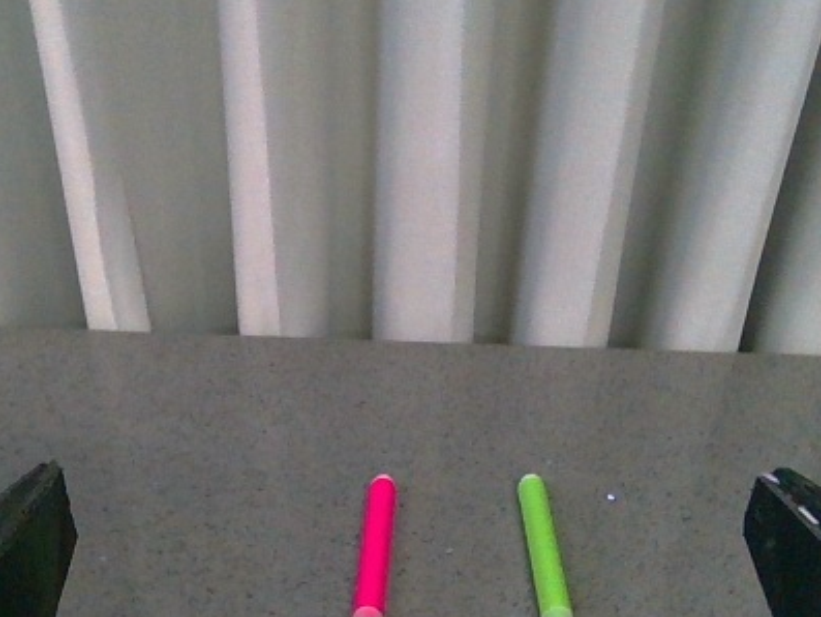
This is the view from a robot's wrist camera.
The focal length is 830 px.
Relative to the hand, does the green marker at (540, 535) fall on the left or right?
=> Right.
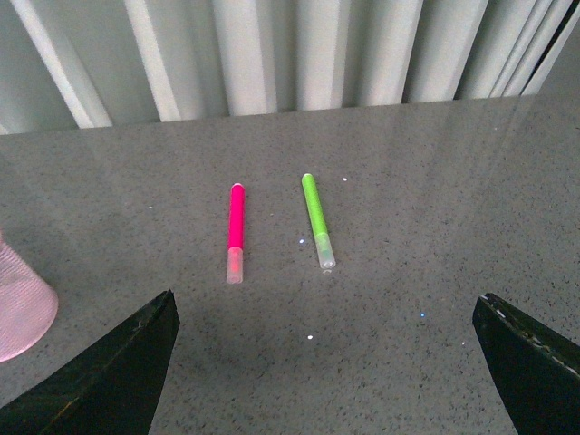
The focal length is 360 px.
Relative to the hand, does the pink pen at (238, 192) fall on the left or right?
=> Left.
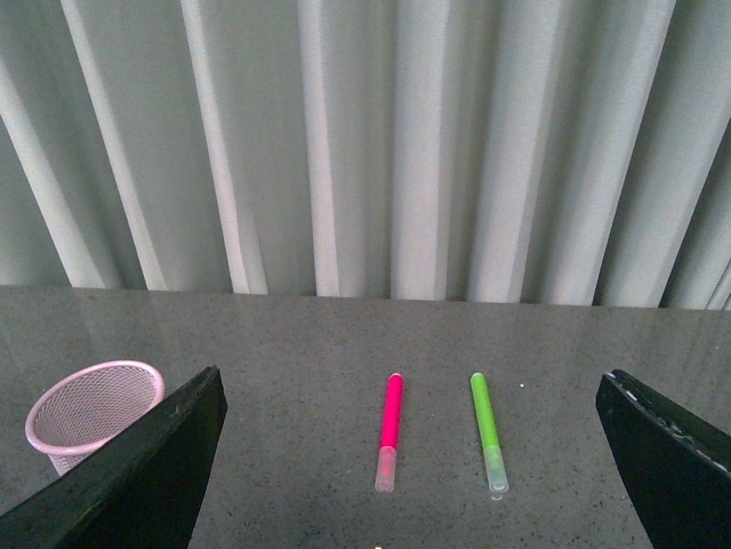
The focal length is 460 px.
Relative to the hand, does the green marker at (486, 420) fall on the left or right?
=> Right.
